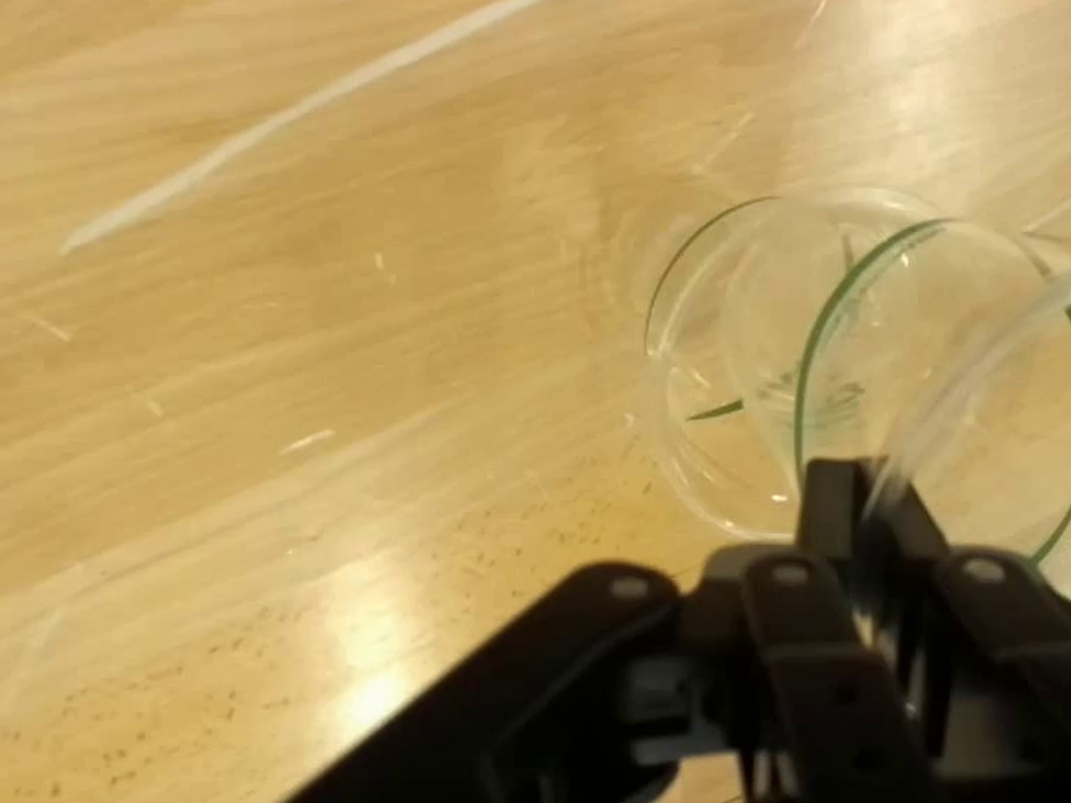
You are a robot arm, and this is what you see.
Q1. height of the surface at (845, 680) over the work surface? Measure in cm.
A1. The surface at (845, 680) is 25.3 cm above the work surface.

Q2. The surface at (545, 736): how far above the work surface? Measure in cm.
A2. The surface at (545, 736) is 24.3 cm above the work surface.

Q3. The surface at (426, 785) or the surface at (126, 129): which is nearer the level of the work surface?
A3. Of the surface at (426, 785) and the surface at (126, 129), the surface at (126, 129) is lower.

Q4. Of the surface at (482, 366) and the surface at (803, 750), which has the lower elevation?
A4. The one that's lower is the surface at (482, 366).

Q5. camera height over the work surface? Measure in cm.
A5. The lens's height over the work surface is 32.0 cm.

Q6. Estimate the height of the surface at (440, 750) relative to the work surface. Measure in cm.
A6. The surface at (440, 750) is 24.7 cm above the work surface.

